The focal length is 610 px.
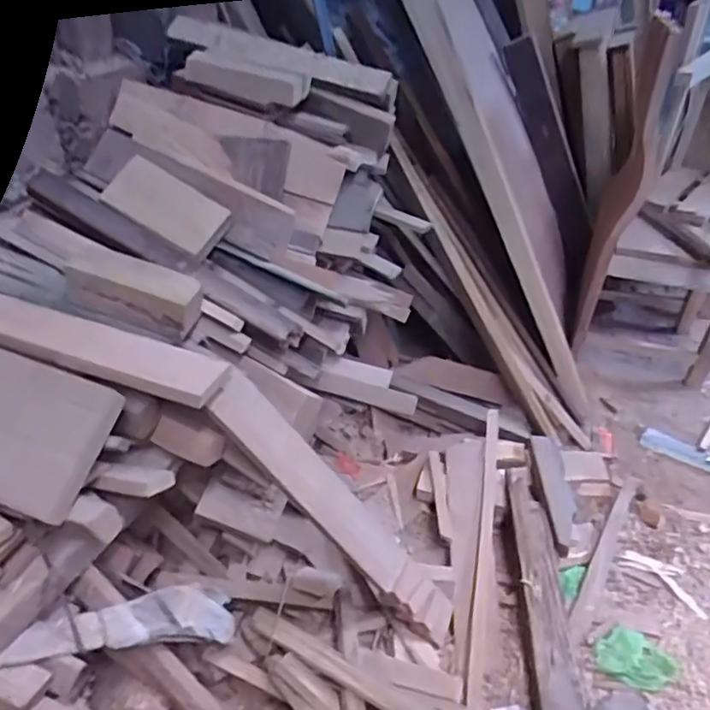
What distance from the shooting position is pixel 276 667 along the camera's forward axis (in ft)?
3.612

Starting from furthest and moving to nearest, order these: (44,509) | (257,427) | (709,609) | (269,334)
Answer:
(709,609) > (269,334) > (257,427) > (44,509)

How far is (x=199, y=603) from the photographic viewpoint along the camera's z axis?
3.477ft

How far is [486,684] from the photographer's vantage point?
113.6 centimetres

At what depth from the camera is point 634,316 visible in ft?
8.092

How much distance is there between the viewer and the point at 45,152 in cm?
121.1

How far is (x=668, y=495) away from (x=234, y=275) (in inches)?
54.72

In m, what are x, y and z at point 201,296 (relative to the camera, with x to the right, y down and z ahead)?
(-0.262, -0.100, 1.041)

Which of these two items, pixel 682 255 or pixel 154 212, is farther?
pixel 682 255

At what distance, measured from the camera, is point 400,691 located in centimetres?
100.9

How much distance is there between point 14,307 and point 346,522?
651mm

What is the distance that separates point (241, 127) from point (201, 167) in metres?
0.113

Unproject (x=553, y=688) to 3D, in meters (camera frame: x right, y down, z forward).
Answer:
(0.363, 0.610, 1.116)

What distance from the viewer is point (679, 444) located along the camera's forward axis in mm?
1944

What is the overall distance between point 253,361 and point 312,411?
0.510 meters

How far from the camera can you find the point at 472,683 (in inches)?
44.37

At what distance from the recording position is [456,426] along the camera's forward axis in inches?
68.67

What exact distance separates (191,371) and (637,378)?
1.808 meters

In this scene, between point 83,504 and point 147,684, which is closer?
point 83,504

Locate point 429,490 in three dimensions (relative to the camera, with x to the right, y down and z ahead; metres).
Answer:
(0.179, 0.325, 1.460)

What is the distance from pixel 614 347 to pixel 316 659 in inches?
64.83

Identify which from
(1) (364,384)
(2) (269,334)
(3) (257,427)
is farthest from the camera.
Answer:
(1) (364,384)

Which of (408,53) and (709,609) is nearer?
(408,53)
